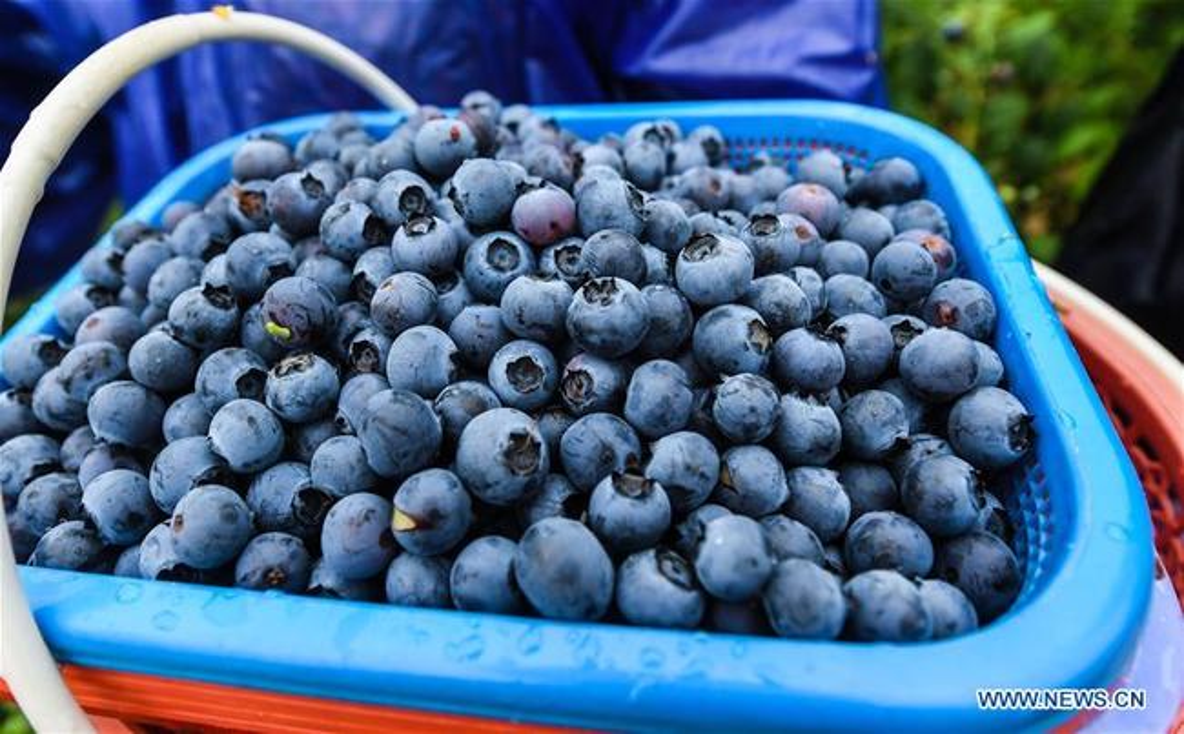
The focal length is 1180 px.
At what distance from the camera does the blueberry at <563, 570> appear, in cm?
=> Roughly 17.4 cm.
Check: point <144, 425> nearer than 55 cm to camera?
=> yes
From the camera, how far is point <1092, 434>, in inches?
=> Depth: 7.8 in.
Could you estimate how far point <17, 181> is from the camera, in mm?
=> Close to 188 mm.
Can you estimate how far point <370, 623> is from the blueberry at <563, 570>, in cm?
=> Straight line: 2.9 cm.
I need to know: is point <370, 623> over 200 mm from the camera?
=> no
